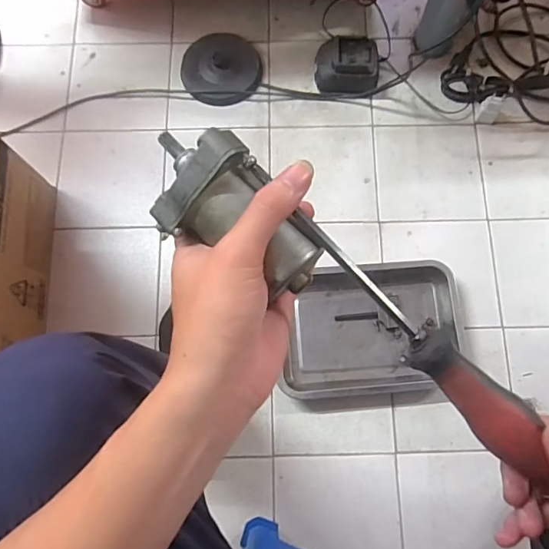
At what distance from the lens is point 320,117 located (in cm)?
88.0

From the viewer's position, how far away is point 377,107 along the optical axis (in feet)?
2.881

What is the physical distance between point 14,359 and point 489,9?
101.0cm

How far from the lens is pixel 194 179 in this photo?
0.821 ft

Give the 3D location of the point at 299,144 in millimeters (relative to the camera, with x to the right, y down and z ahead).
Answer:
(50, -243, 864)

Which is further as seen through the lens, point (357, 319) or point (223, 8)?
point (223, 8)

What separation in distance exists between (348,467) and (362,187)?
1.599ft

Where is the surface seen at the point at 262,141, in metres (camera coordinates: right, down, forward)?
(-0.020, -0.243, 0.848)

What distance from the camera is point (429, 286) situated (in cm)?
78.4

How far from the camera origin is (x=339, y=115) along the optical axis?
0.878m

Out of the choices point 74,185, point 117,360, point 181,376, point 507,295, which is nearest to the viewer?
point 181,376

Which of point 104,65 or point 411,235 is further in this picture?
point 104,65

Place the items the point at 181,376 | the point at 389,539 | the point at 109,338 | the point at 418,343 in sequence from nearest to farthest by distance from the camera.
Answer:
the point at 181,376
the point at 418,343
the point at 109,338
the point at 389,539

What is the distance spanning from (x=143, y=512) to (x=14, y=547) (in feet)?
0.241

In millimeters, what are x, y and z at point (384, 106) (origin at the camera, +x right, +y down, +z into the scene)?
(213, -322, 879)

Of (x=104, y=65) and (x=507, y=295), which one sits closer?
(x=507, y=295)

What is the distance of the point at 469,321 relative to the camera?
2.537 feet

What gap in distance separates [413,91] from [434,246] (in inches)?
12.37

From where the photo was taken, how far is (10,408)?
0.292 metres

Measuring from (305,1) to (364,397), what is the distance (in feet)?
2.547

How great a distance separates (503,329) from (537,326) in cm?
5.9

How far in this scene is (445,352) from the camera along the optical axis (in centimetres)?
24.5

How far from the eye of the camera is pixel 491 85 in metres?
0.855
